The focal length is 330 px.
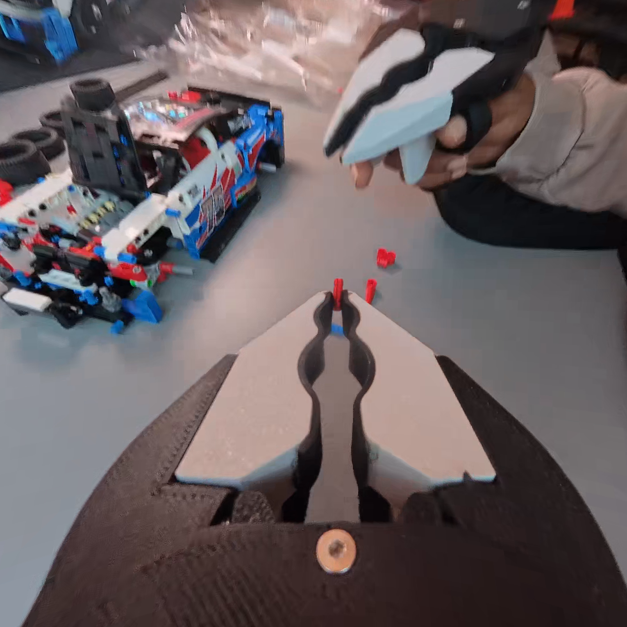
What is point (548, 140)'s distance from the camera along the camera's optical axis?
0.832 ft

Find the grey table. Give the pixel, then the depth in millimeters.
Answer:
[478,357], 211 millimeters

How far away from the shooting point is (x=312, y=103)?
0.466 meters

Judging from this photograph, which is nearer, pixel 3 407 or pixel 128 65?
pixel 3 407

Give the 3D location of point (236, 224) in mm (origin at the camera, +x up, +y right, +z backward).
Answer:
(74, -63, -289)

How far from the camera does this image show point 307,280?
257mm

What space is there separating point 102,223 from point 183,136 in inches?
3.26

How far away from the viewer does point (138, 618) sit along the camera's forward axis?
44mm

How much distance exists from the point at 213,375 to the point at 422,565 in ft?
0.211

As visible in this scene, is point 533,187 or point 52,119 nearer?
point 533,187

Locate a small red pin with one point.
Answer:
(337, 286)

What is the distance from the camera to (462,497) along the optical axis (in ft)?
0.190

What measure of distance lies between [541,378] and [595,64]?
1879 mm

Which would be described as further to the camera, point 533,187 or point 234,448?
point 533,187

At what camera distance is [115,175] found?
23.3 cm

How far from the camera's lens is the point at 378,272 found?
26.2 centimetres

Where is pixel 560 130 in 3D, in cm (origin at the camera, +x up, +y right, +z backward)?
(14.3, 19.6, -25.0)

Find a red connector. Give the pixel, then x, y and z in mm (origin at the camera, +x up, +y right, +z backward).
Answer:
(385, 257), at (44, 60, -264)

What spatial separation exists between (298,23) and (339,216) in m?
0.338

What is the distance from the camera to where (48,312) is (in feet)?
0.674
